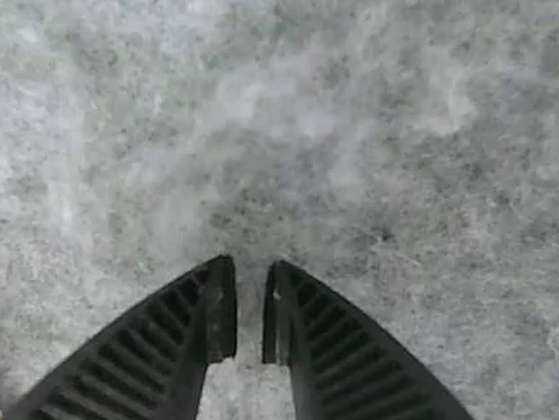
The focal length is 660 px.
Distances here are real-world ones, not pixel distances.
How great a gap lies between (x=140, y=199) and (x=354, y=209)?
4.0cm

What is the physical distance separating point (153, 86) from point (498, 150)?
0.06 m

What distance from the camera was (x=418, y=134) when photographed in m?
0.12

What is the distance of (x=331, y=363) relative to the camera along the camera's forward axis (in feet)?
0.34

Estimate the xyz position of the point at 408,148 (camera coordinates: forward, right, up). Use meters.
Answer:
(0.120, 0.023, 0.011)

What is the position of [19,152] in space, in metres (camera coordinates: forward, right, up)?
(0.123, -0.049, 0.011)

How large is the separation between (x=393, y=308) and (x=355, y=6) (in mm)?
58

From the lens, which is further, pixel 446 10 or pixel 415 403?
pixel 446 10

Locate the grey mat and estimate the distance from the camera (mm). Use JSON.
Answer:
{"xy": [418, 45], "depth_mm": 114}

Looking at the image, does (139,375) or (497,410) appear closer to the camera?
(139,375)

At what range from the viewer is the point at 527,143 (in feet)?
0.39

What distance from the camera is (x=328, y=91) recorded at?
0.385ft

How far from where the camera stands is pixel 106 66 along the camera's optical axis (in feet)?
0.38

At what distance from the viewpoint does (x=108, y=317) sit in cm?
13.3

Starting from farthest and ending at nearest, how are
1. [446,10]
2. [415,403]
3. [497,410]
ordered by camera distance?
[497,410]
[446,10]
[415,403]

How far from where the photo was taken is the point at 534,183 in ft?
0.40

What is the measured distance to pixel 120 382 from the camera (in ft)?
0.31

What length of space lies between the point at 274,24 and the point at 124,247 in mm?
51
